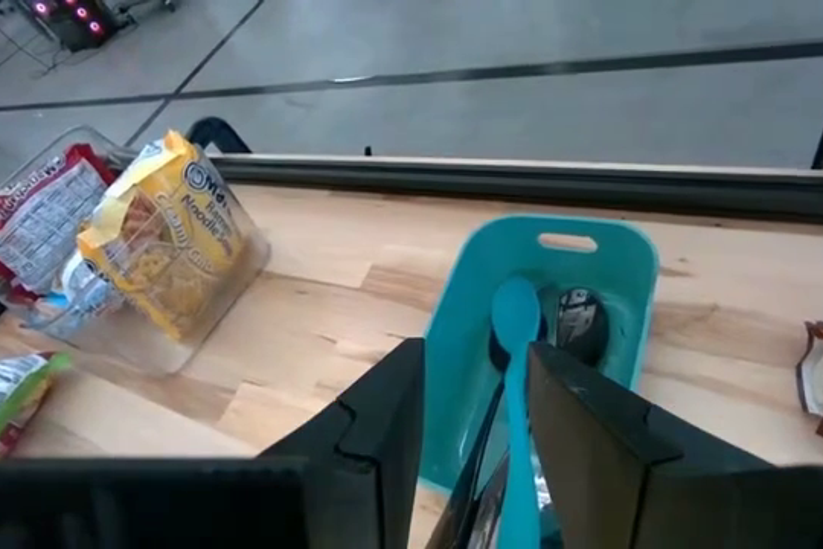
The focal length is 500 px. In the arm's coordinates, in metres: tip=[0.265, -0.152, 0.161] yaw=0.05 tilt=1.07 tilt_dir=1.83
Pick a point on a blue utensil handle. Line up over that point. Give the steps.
Blue utensil handle: pixel (520, 511)
Where the gripper would land: (581, 529)
Offset right in the picture ~ -0.015 m
Offset up in the picture ~ -0.006 m (measured in the arm's xy plane; from this camera angle, the point appears above the landing spot)
Picture right, in the arm's axes = (cos(yaw), sin(yaw)) = (cos(0.05), sin(0.05)) = (0.999, 0.050)
Picture up, in the arm's axes = (-sin(yaw), cos(yaw)) = (-0.050, 0.999)
Move = offset right * picture right + offset up * picture up = -0.015 * (0.999, 0.050) + (-0.006) * (-0.050, 0.999) = (-0.015, -0.007) m
Goal = tip + move = (0.265, -0.152) + (-0.015, -0.007) = (0.250, -0.159) m
Length of the move = sqrt((-0.015)**2 + (-0.007)**2) = 0.017 m
Lined up before the move (within 0.02 m)? 0.017 < 0.02, so yes
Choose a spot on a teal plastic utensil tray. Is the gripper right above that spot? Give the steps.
Teal plastic utensil tray: pixel (572, 252)
Where the gripper would land: (581, 529)
Offset right in the picture ~ 0.025 m
Offset up in the picture ~ 0.139 m
Picture right, in the arm's axes = (cos(yaw), sin(yaw)) = (cos(0.05), sin(0.05)) = (0.999, 0.050)
Picture up, in the arm's axes = (-sin(yaw), cos(yaw)) = (-0.050, 0.999)
Move = offset right * picture right + offset up * picture up = 0.025 * (0.999, 0.050) + 0.139 * (-0.050, 0.999) = (0.018, 0.140) m
Goal = tip + move = (0.265, -0.152) + (0.018, 0.140) = (0.283, -0.012) m
Length of the move = sqrt(0.018**2 + 0.140**2) = 0.141 m
Lined up (within 0.02 m)? 0.141 >= 0.02, so no
